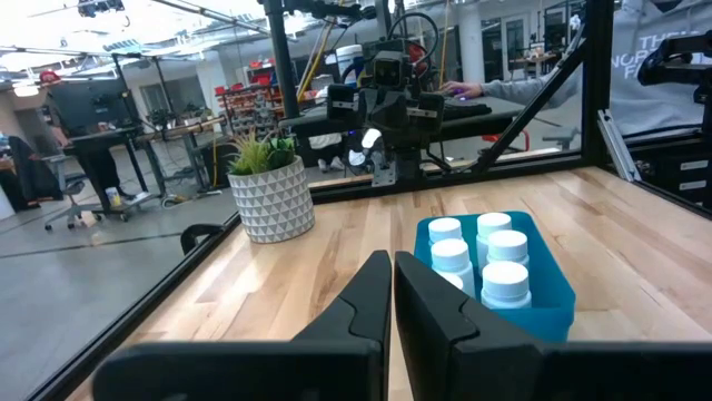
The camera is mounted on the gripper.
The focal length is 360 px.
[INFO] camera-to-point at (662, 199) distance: 430 mm.
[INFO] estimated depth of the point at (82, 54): 3613 mm.
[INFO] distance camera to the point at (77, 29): 3550 mm.
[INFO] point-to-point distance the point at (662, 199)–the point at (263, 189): 506 mm.
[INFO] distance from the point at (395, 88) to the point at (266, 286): 321 mm.
